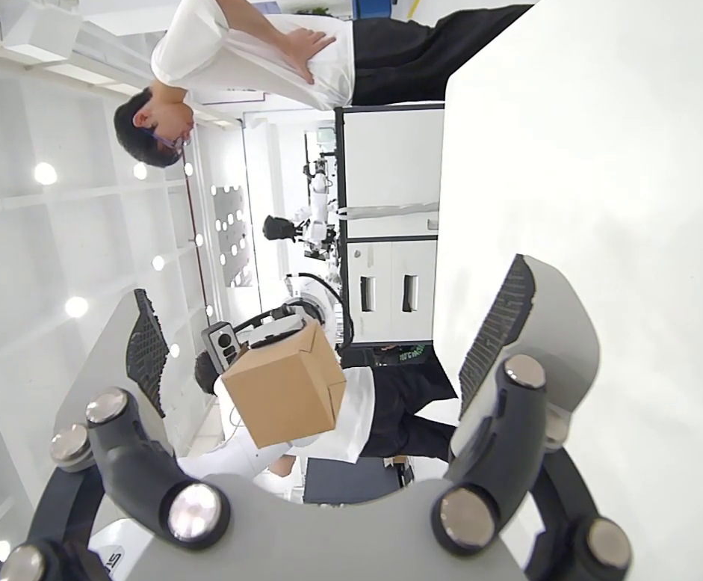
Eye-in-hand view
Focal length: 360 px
Let me know the depth of the spot at (586, 182).
0.31 m.
Measure the spot at (522, 127) to the spot at (232, 268), straight line.
7.76 m.
Give me the range from the camera to the spot at (29, 309).
5.78 m.
Let me check the distance from the spot at (81, 266) to the spot at (29, 309).
1.09 m.
Please compare the spot at (232, 268) and the spot at (522, 127) and say which is nearer to the camera.
The spot at (522, 127).
